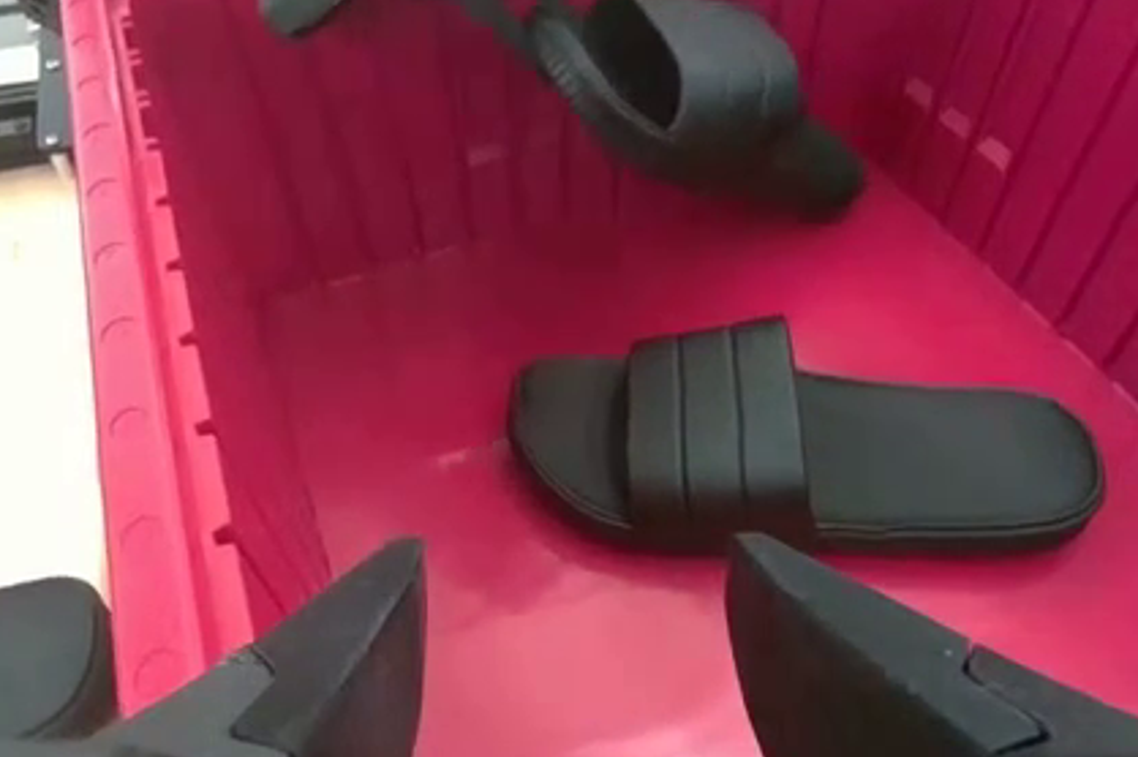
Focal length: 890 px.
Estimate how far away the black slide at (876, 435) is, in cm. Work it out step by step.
Physical span ≈ 25.5 cm
Edges: (510, 435), (1090, 435)
Apparent span = 1090 - 510 = 580 px
Depth = focal length · physical span / apparent span = 890 · 25.5 / 580 = 39.1 cm
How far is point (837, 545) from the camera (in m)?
0.376
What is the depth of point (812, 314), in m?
0.477
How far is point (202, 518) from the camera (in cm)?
19.5
